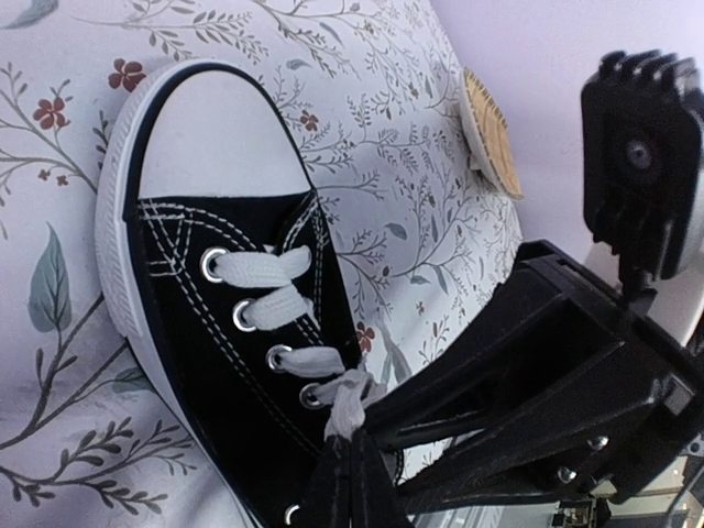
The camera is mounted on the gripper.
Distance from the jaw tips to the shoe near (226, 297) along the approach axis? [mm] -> Still 21 mm.
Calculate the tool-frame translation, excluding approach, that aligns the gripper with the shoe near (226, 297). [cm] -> Move the gripper 3.4 cm left and 3.6 cm up.
